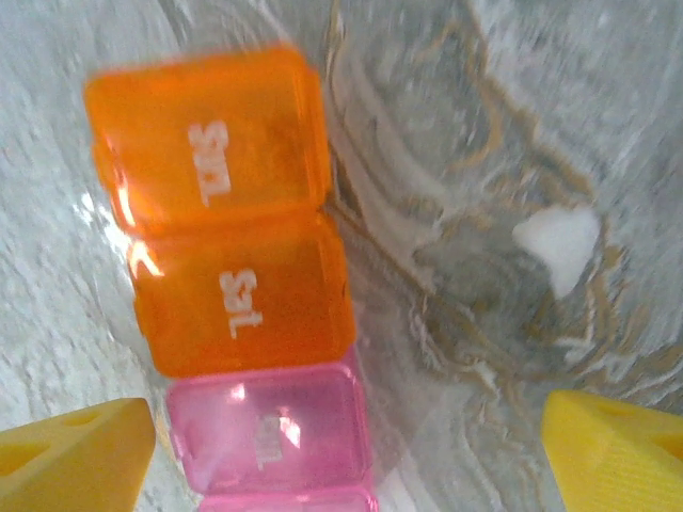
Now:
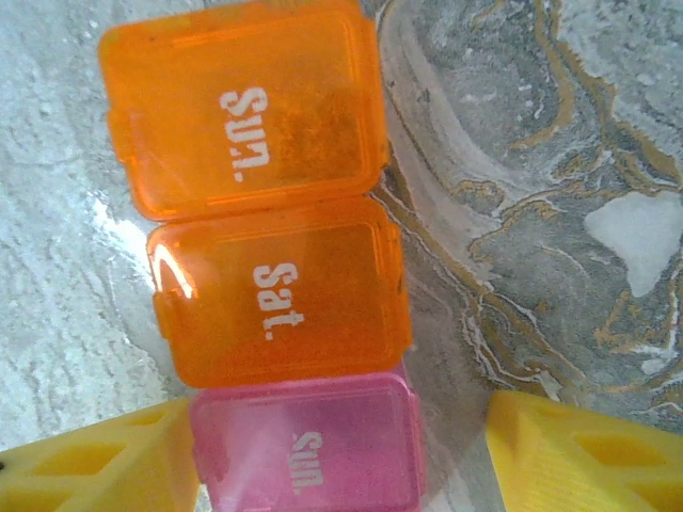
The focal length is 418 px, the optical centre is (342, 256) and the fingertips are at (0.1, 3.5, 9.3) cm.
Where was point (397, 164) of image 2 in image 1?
[349, 183]
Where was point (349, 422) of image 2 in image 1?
[304, 406]
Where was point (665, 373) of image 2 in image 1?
[585, 362]
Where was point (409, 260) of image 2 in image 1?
[361, 266]
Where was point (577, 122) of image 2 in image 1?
[505, 145]
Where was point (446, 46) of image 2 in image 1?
[390, 81]
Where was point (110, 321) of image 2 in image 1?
[96, 321]
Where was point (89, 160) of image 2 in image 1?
[75, 179]
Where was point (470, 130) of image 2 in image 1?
[412, 152]
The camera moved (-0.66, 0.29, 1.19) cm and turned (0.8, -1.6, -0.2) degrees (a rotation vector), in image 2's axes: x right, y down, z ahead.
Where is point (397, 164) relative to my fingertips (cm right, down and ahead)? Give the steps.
Same point in image 1: (349, 183)
Lens distortion: small
Without the rotation = (349, 183) rotated by (-0.8, 1.6, 0.2) degrees = (361, 189)
Parallax in x = 361 - 397 = -36 px
Pixels from centre = 361 - 342 = 19 px
Depth = (focal length × move right - pixels from centre × move ahead) / parallax = (418 × (-0.66) - 19 × 1.19) / (-36) = (-275.88 - 22.61) / (-36) = -298.49 / (-36) = 8.3 cm
Right of the camera = (x - centre x) × depth / focal length = (397 - 342) × 8.3 / 418 = 1.1 cm
Down from the camera = (y - centre y) × depth / focal length = (164 - 256) × 8.3 / 418 = -1.8 cm
From the fingertips = (right, down, depth) - fingertips = (1.1, -1.8, 8.3) - (0.1, 3.5, 9.3) = (1.0, -5.3, -1.0) cm
Would closing now pinch that exact spot? no
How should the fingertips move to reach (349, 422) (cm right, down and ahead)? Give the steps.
Same point in image 1: (304, 406)
Lens distortion: small
Without the rotation = (304, 406) rotated by (-0.8, 1.6, 0.2) degrees = (315, 412)
Parallax in x = 315 - 349 = -34 px
Pixels from centre = 315 - 342 = -27 px
Depth = (focal length × move right - pixels from centre × move ahead) / parallax = (418 × (-0.66) - (-27) × 1.19) / (-34) = (-275.88 - (-32.13)) / (-34) = -243.75 / (-34) = 7.2 cm
Right of the camera = (x - centre x) × depth / focal length = (349 - 342) × 7.2 / 418 = 0.1 cm
Down from the camera = (y - centre y) × depth / focal length = (422 - 256) × 7.2 / 418 = 2.9 cm
From the fingertips = (right, down, depth) - fingertips = (0.1, 2.9, 7.2) - (0.1, 3.5, 9.3) = (0.0, -0.6, -2.1) cm
Would closing now pinch that exact spot? maybe
